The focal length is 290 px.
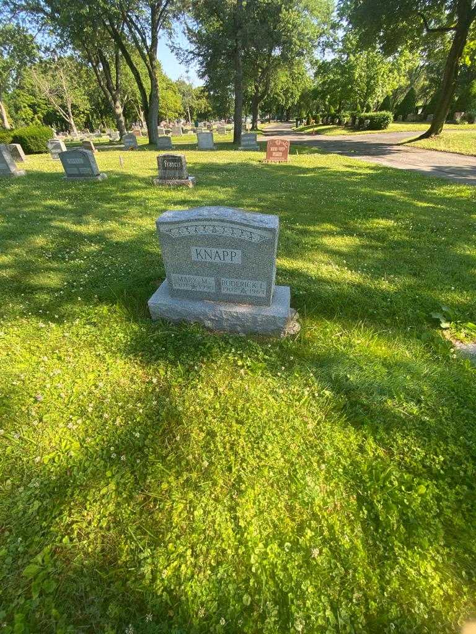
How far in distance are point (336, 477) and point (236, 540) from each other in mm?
847

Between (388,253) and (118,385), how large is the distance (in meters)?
5.05

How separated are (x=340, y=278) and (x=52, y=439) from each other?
4.14 meters

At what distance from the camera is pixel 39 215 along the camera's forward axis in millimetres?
7406

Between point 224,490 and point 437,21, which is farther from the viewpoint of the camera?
point 437,21

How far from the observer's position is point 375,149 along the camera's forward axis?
64.8 ft

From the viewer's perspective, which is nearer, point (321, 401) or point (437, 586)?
point (437, 586)

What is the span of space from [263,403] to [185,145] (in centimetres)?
2839

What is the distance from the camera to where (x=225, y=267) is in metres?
3.32

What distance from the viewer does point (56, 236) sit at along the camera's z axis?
613 centimetres

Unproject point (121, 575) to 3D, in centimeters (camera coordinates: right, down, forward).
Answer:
(-69, 154, 173)

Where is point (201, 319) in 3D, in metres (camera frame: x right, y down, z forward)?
(-0.45, 0.03, 3.57)

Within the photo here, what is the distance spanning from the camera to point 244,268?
10.7ft

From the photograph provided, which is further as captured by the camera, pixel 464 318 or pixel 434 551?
pixel 464 318

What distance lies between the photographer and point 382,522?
1.93 meters

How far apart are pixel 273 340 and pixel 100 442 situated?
78.7 inches

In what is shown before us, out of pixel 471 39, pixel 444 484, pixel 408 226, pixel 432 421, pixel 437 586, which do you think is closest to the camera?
pixel 437 586

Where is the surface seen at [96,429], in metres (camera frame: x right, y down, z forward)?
(-1.21, 0.96, 2.48)

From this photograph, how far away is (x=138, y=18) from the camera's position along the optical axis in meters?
20.0

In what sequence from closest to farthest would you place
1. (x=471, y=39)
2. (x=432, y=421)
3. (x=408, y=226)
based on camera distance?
(x=432, y=421) < (x=408, y=226) < (x=471, y=39)

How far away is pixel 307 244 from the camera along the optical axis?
225 inches

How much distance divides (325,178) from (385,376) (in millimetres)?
10926

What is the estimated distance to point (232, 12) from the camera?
60.3 ft
